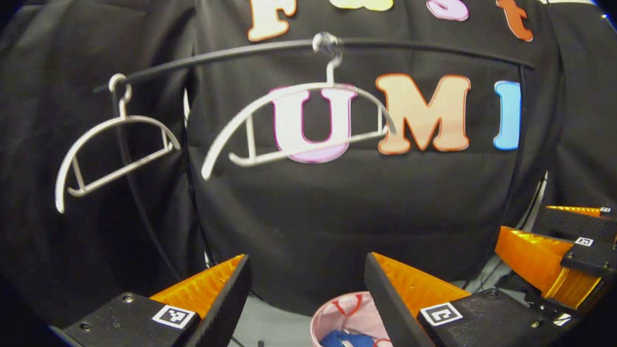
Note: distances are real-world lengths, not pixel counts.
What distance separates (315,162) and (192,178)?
531mm

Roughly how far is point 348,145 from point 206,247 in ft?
2.719

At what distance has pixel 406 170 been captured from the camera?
2.409ft

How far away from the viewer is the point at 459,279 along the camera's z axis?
81.2 centimetres

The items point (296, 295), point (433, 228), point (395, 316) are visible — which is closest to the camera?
point (395, 316)

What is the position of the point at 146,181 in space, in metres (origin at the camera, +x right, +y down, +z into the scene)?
(-0.587, 0.044, 0.696)

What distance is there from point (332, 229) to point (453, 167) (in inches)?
19.94

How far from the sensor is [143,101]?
612 millimetres

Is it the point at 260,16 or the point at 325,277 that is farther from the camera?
the point at 325,277

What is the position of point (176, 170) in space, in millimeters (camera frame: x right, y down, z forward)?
(-549, -8, 854)

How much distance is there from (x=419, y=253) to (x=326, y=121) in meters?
0.702

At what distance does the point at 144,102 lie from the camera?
618mm

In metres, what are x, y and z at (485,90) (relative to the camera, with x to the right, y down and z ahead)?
(0.627, -0.320, 0.594)

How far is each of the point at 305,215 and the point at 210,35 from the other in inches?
35.57

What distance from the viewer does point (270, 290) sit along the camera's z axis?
0.990 m

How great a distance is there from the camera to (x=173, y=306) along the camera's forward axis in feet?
0.224

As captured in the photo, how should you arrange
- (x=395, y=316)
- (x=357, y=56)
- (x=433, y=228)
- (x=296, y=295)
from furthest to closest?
(x=296, y=295), (x=433, y=228), (x=357, y=56), (x=395, y=316)

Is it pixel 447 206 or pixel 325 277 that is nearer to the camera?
pixel 447 206

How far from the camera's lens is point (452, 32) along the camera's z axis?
537 millimetres

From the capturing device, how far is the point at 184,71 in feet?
2.529

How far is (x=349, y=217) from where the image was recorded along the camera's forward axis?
813mm

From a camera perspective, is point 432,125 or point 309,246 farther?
point 309,246

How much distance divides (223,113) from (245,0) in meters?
0.552
